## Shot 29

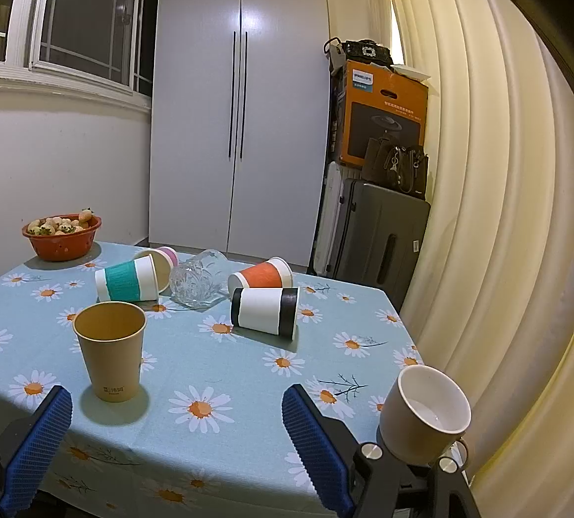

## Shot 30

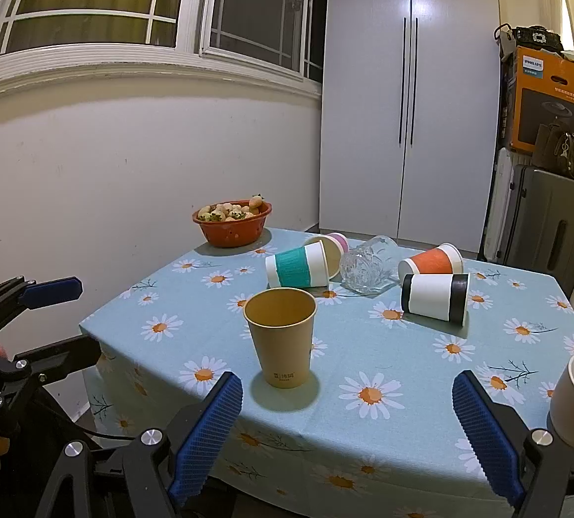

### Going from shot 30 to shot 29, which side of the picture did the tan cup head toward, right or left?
left

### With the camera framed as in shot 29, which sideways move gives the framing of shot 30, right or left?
left

